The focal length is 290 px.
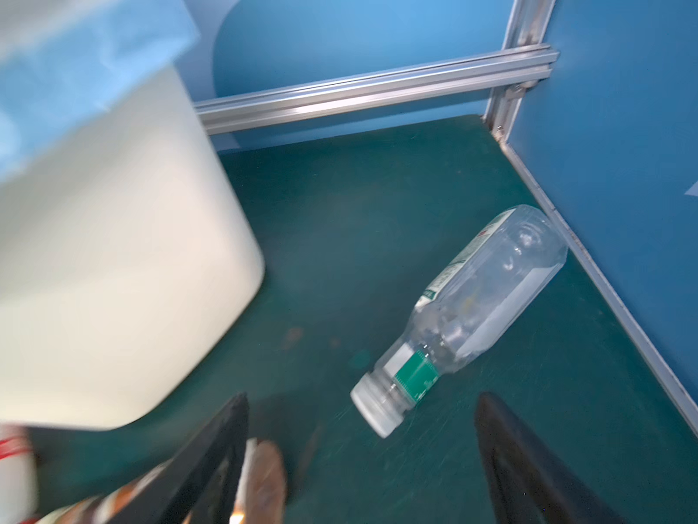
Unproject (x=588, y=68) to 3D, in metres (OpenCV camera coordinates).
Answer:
(0.257, -0.194, 0.294)

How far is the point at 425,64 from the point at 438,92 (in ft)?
0.135

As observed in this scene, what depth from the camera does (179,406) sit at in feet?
0.877

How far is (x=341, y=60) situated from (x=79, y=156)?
0.341 metres

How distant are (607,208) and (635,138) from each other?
6.8 cm

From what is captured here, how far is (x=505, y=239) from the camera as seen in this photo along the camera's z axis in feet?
0.748

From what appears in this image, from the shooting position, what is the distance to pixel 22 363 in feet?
0.530

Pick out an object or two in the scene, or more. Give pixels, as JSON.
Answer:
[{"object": "clear bottle", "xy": [479, 299]}]

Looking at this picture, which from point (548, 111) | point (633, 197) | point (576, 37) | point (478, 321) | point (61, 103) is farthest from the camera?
point (548, 111)

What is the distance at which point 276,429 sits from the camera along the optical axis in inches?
9.84

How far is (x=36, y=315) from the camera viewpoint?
151mm

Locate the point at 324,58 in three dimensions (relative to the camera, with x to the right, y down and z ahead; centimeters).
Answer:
(-3.2, -25.1, 37.2)

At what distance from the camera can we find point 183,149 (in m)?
0.173

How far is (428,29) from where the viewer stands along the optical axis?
35.6 centimetres

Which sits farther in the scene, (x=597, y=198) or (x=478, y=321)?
(x=597, y=198)

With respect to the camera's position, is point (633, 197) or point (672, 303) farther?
point (633, 197)

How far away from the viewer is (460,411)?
24.1cm

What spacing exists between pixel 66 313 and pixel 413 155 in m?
0.380
